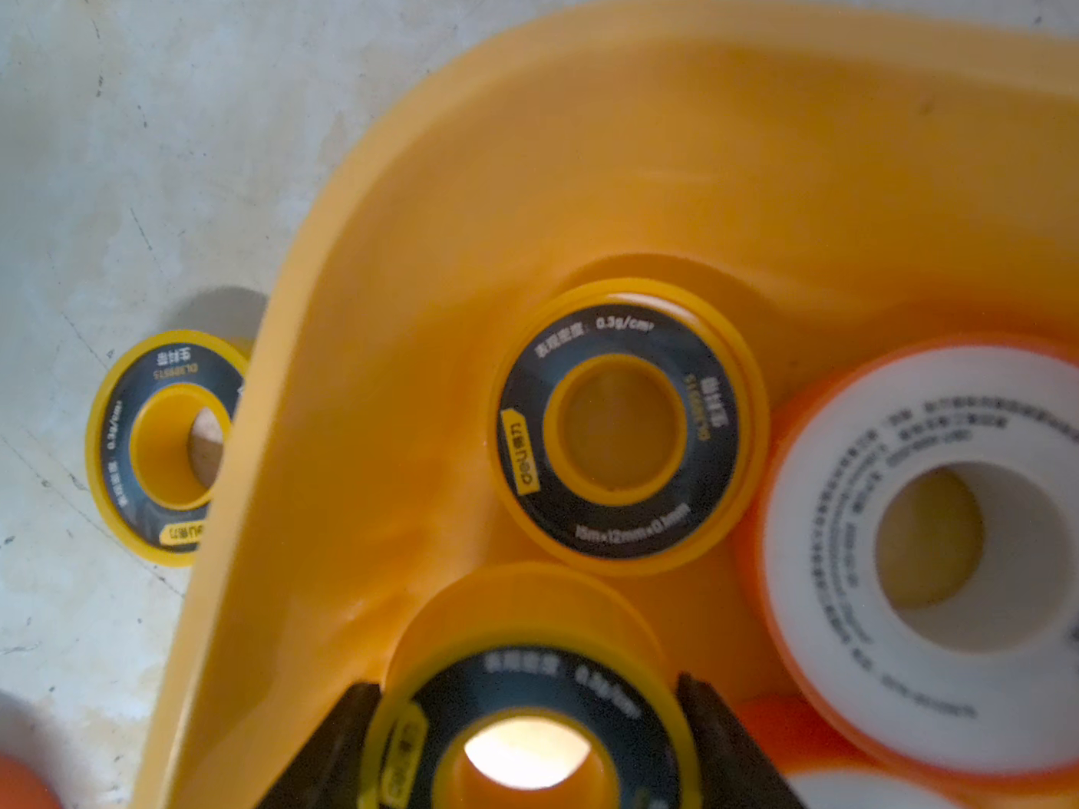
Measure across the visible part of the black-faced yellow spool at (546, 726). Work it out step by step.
Actual size ≈ 4.5 cm
Edge pixels: (370, 726), (687, 726)
Size in pixels = 687 - 370 = 317 px
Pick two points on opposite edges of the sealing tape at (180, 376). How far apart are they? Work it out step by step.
Actual size ≈ 5.2 cm
Edge pixels: (126, 544), (186, 330)
Size in pixels = √((186 - 126)² + (544 - 330)²) = 222 px
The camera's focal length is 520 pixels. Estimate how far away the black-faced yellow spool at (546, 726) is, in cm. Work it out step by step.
Depth = focal length · actual size / size in pixels = 520 · 4.5 / 317 = 7.4 cm
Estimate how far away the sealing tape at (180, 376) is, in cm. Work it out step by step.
Depth = focal length · actual size / size in pixels = 520 · 5.2 / 222 = 12.2 cm
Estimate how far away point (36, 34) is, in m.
0.160
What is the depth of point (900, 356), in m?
0.088
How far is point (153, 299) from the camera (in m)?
0.150
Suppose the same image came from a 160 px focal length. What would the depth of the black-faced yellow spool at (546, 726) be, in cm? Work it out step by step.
Depth = focal length · actual size / size in pixels = 160 · 4.5 / 317 = 2.3 cm
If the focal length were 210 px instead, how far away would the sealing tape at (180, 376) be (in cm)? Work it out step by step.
Depth = focal length · actual size / size in pixels = 210 · 5.2 / 222 = 4.9 cm
